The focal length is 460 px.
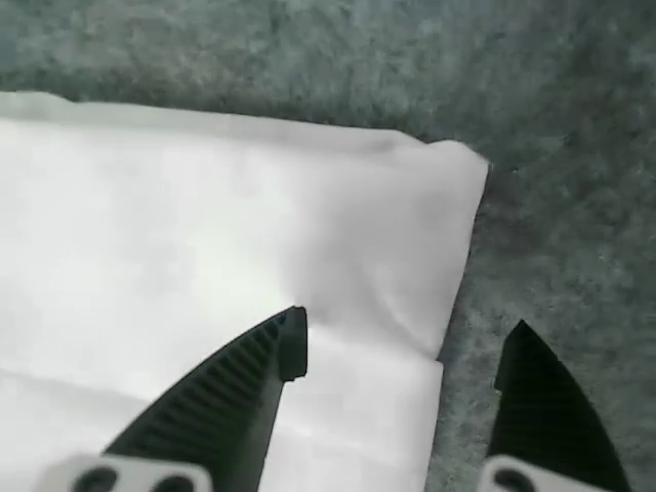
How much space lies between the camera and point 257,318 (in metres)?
0.155

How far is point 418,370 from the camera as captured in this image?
0.154m

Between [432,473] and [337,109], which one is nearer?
[337,109]

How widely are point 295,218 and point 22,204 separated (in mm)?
91

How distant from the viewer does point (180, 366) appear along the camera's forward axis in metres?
0.164

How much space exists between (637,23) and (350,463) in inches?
6.50

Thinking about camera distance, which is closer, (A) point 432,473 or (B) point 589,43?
(B) point 589,43

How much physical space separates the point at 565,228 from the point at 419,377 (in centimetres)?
6.6

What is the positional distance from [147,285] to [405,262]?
8.7 cm

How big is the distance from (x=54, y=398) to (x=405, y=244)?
0.140 m

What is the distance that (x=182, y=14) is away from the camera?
13.5cm

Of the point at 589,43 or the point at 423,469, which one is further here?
the point at 423,469

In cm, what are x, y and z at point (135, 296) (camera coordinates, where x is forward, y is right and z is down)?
(15.8, -6.9, 1.7)

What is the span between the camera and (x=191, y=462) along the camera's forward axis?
0.078 m

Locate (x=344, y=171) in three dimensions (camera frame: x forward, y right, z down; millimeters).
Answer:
(138, 2, -22)

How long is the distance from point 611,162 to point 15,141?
18.3cm

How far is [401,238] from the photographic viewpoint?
0.143m

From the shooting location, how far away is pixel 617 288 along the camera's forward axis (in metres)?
0.147

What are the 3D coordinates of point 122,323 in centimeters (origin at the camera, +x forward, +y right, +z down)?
(16.1, -7.5, 2.7)

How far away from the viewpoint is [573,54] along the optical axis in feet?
0.428

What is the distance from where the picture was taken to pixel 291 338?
0.119m
